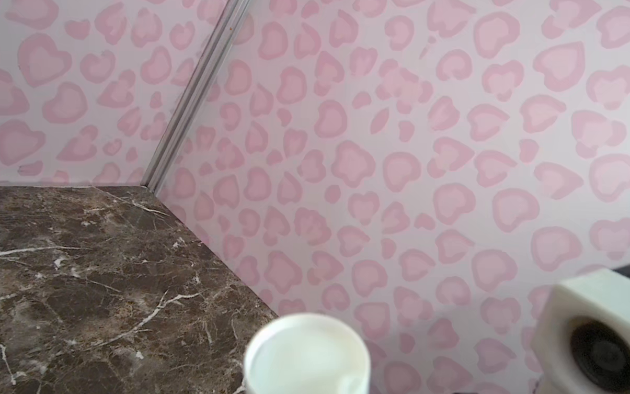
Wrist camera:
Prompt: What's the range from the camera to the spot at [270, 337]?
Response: 6.8 cm

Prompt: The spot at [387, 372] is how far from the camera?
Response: 68.7 cm

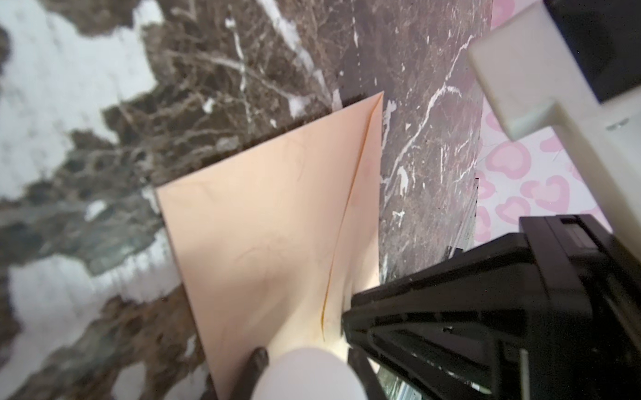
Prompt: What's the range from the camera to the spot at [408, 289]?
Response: 13.3 cm

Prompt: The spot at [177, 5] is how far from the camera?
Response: 5.9 cm

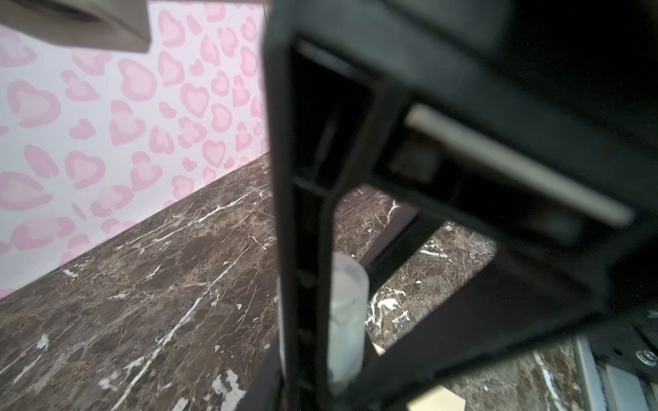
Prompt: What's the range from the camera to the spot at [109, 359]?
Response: 27.3 cm

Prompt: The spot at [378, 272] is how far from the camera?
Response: 8.9 cm

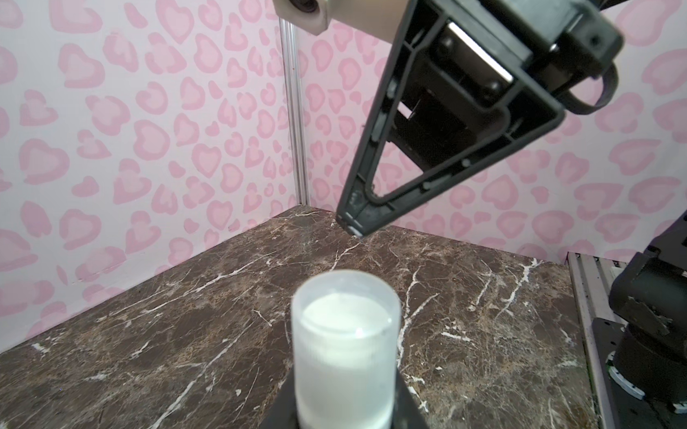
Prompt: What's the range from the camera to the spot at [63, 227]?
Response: 45.9 cm

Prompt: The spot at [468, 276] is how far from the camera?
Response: 52.1 cm

